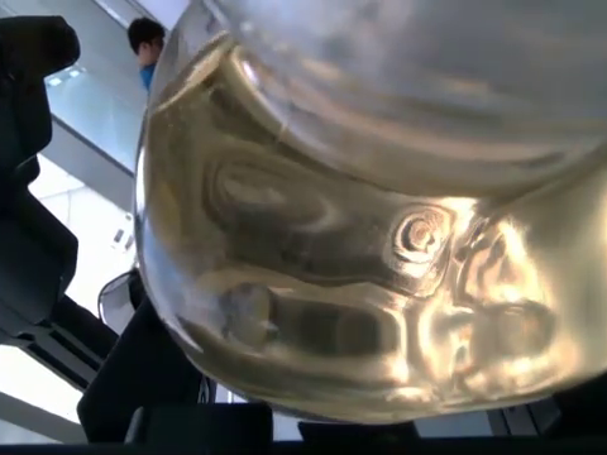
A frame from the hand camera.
<question>Who is nearer to the camera, point <49, 263> or point <89, 156>? Tell me briefly.</question>
<answer>Point <49, 263>, by the look of it.</answer>
<question>Give me the range from the camera to point <46, 268>. No need to be exact. Tell me briefly.</question>
<answer>I'd estimate 0.24 m.</answer>
<question>I'd like the distance from the camera to point <39, 303>. No need to be exact. Tell me briefly.</question>
<answer>It's 0.25 m away.</answer>
<question>depth of point <22, 133>
No need to be exact. Tell me briefly.</question>
<answer>The camera is 0.21 m from point <22, 133>.</answer>
<question>Give an estimate of the distance between point <22, 133> and point <23, 254>. No need to be exact. Tell me briefly.</question>
<answer>Roughly 0.07 m in a straight line.</answer>
<question>Distance of point <23, 326> from the lens? No need to be exact. Tell me briefly.</question>
<answer>Maybe 0.25 m.</answer>
<question>how far apart point <89, 156> and point <49, 263>
No need to be exact. Tell me briefly.</question>
<answer>roughly 2.68 m</answer>
<question>Between point <23, 326> and point <39, 303>, what's the distance? No need to be exact. Tell me briefly.</question>
<answer>Approximately 0.02 m.</answer>
